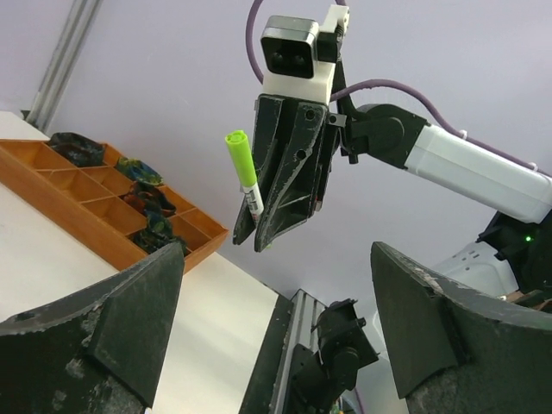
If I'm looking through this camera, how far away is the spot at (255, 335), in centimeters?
Approx. 55.2 centimeters
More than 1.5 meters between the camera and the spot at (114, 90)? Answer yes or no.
No
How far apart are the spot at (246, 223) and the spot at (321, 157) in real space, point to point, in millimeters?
Approx. 95 millimeters
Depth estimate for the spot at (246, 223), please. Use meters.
Approx. 0.248 meters
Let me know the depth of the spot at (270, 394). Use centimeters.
Approx. 46.6 centimeters
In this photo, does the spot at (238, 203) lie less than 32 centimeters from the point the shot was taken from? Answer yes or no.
No
